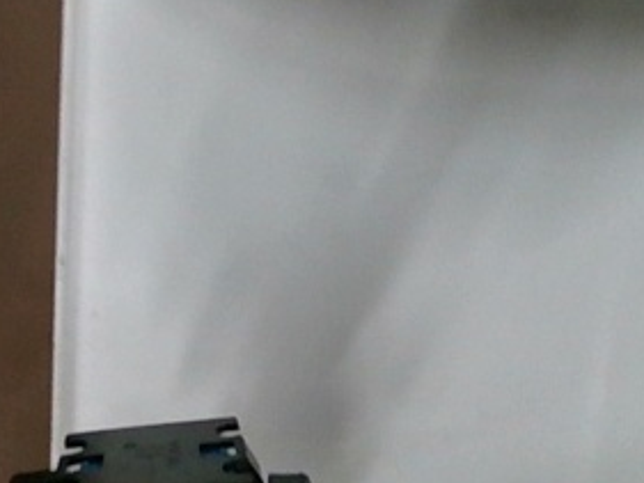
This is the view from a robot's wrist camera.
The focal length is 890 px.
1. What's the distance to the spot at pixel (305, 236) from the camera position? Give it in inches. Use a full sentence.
The spot at pixel (305, 236) has a depth from the camera of 10.5 inches.
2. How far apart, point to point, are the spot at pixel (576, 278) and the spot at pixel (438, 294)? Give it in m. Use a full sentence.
A straight line from the spot at pixel (576, 278) to the spot at pixel (438, 294) would be 0.040 meters long.
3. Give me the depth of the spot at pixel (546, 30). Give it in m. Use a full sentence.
Looking through the camera, the spot at pixel (546, 30) is about 0.244 meters away.
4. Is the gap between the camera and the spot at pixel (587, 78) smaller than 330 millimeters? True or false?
True.
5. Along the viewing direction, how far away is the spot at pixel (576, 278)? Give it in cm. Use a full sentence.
The spot at pixel (576, 278) has a depth from the camera of 26.9 centimeters.
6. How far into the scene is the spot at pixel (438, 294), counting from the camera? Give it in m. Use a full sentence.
The camera is separated from the spot at pixel (438, 294) by 0.269 meters.
